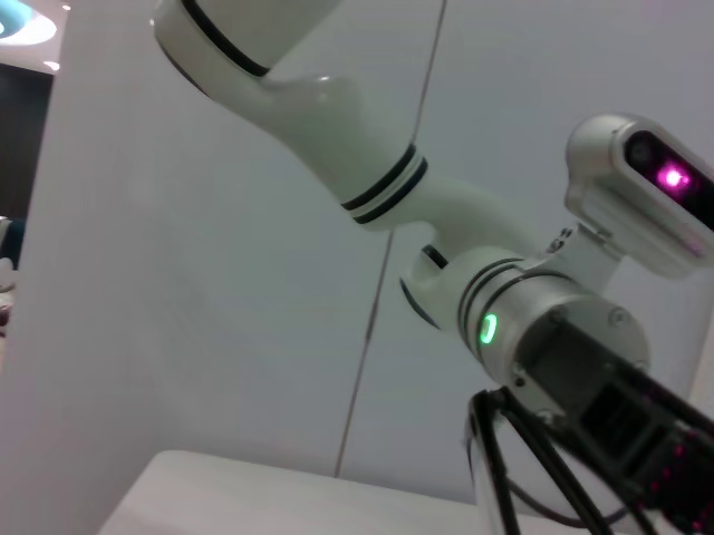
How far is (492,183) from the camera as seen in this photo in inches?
29.23

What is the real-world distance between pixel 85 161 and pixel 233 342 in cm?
24.6

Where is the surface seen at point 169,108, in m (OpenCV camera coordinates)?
(-0.205, -0.169, 0.714)

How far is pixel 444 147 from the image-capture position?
0.735 meters

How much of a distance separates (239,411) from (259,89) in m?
0.439

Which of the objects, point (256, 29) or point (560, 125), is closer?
point (256, 29)

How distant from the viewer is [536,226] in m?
0.750

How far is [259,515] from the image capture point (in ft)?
2.031

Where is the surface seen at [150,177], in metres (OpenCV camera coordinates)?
(-0.227, -0.097, 0.720)

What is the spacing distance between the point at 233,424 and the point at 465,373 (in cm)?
26.3

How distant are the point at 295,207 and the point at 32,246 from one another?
0.279 meters

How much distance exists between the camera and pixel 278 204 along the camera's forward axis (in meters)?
0.729

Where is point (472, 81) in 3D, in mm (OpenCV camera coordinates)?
(116, -202, 730)

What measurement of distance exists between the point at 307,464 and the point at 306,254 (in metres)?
0.234

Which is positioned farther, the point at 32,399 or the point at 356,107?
the point at 32,399

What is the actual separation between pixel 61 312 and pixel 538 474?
554mm

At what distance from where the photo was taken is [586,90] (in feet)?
2.423

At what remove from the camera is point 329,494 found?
0.704 metres

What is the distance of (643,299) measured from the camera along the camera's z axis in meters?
0.765

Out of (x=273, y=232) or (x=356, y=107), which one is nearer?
(x=356, y=107)

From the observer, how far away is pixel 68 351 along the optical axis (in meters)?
0.730
